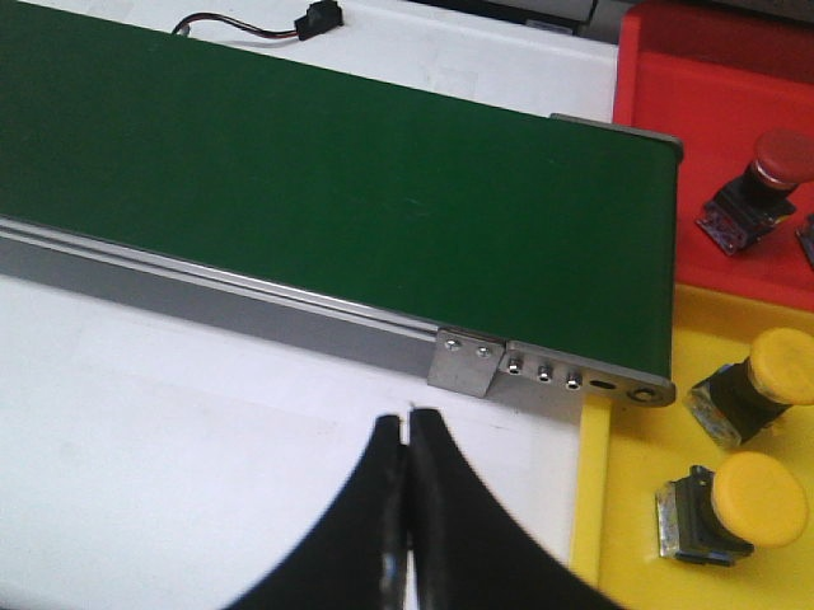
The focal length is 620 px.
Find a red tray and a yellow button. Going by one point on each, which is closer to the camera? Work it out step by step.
Red tray: pixel (710, 76), depth ≈ 49.1 cm
Yellow button: pixel (758, 498), depth ≈ 25.8 cm
Depths: 25.8 < 49.1
Closer to the camera: yellow button
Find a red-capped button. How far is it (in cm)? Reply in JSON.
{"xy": [784, 151], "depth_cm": 35.0}
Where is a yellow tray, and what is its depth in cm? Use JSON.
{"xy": [637, 450], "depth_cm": 34.2}
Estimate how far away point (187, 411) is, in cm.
34.2
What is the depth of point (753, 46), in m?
0.479
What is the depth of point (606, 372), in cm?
28.9
